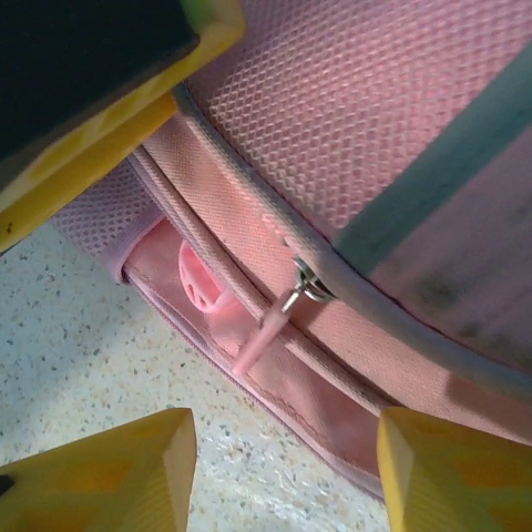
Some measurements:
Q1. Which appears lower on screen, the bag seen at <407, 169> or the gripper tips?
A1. The gripper tips.

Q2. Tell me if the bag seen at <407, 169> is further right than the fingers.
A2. Yes.

